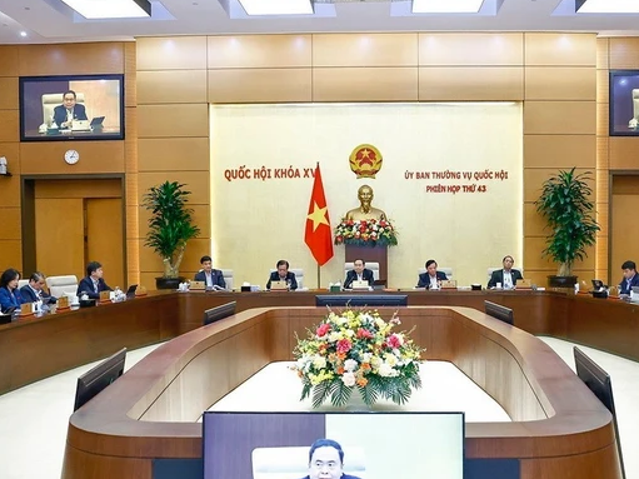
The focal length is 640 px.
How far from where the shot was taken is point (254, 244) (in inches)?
418

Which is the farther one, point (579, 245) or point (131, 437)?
point (579, 245)

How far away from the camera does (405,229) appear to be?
10412mm

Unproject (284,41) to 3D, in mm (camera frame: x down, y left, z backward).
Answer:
(-3156, 550, -10370)

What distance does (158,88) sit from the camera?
10.5 meters

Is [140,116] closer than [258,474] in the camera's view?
No

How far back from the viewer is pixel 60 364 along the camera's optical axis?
20.8 ft

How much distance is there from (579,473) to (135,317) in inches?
248

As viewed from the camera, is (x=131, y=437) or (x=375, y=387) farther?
(x=375, y=387)

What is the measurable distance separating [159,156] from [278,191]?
2010 millimetres

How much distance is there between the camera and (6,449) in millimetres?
4124

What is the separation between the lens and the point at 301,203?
10.5 m

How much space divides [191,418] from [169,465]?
1.87 m

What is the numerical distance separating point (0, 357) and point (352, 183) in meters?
6.20

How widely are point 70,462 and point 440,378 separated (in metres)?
3.73

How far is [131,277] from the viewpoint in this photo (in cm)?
1095

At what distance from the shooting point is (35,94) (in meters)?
10.9

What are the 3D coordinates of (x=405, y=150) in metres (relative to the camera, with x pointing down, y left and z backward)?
(-1.44, -1.40, -10.38)

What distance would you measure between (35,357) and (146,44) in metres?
6.22

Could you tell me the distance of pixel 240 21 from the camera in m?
9.20

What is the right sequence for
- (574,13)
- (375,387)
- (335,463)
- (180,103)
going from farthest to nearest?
(180,103)
(574,13)
(375,387)
(335,463)

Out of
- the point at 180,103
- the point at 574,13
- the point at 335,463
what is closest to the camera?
the point at 335,463

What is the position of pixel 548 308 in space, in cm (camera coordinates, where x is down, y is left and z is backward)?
(89, -296, -814)
